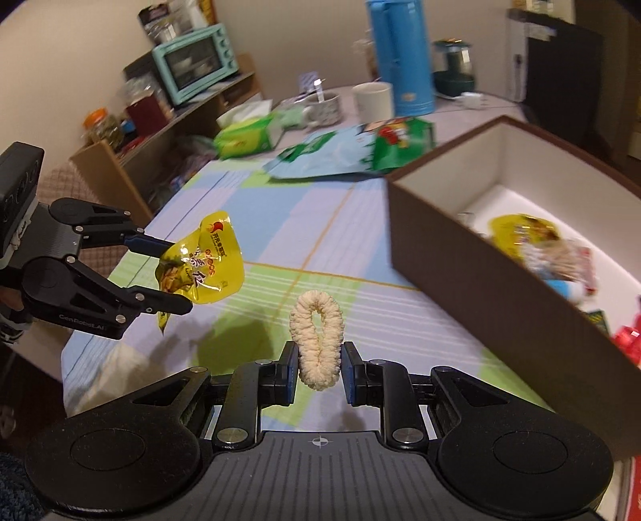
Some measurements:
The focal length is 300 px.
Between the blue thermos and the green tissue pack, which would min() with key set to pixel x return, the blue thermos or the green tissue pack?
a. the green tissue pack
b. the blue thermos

a.

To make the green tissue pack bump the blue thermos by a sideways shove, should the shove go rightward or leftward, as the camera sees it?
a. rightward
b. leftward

a.

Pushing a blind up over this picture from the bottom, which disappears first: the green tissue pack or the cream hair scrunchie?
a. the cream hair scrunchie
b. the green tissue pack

a.

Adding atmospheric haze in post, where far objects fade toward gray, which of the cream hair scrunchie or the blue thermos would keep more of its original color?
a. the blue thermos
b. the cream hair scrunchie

b.

